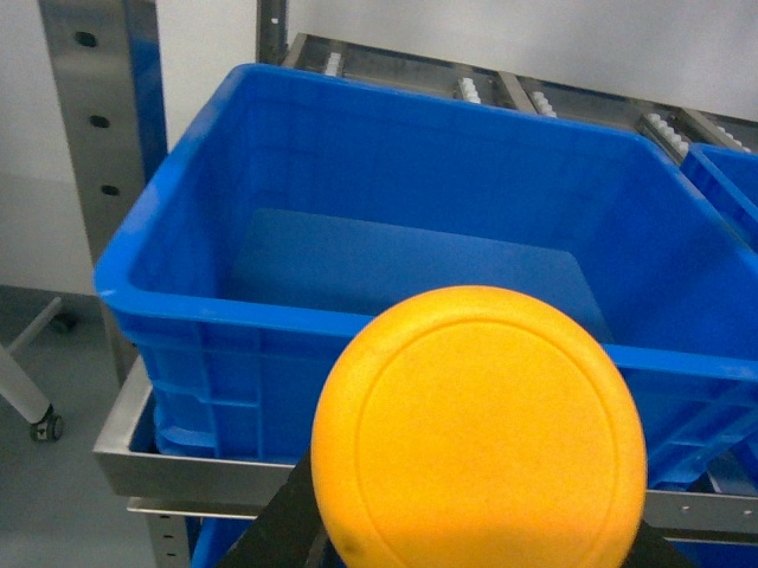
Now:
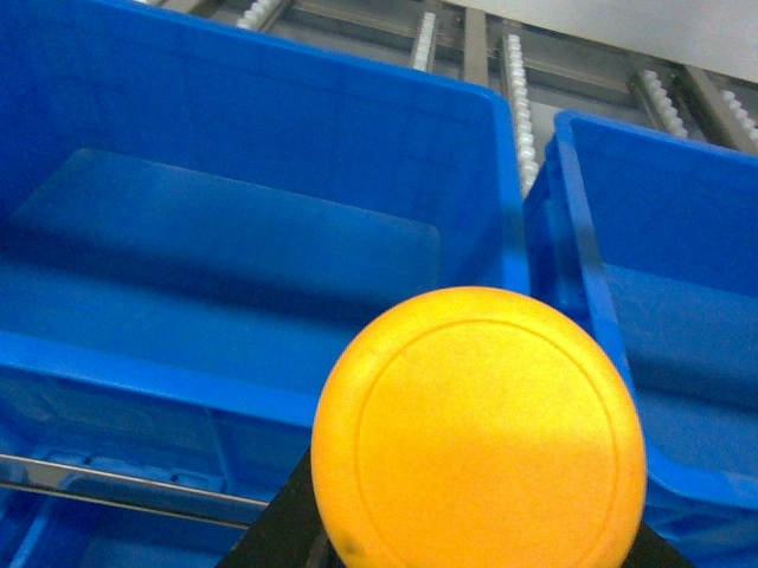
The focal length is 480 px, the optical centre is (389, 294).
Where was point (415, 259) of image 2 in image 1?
[564, 279]
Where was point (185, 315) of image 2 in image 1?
hidden
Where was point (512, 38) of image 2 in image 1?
[533, 96]
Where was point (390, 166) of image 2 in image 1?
[540, 202]
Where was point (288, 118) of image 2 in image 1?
[461, 168]
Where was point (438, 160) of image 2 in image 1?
[582, 194]
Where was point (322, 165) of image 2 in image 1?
[480, 206]
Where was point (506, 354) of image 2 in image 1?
moved
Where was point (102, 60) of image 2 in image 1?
[306, 130]
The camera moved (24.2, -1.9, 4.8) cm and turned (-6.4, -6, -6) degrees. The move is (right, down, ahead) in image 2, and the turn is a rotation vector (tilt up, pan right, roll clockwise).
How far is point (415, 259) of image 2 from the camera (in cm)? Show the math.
In image 1: (564, 279)
Lens distortion: small
Corrected for the turn = (564, 279) rotated by (6.4, 6, 6) degrees = (629, 245)
Disparity in x = 629 − 415 = 214 px
Pixels from centre = 629 − 389 = 240 px
Depth = (focal length × move right − pixels from centre × move ahead) ÷ disparity = (480 × 24.2 − 240 × 4.8) ÷ 214 = (11616 − 1152) ÷ 214 = 10464 ÷ 214 = 48.9 cm
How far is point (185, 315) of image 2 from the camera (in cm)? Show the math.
In image 1: hidden, so can't triangulate
Depth ≈ 40.8 cm
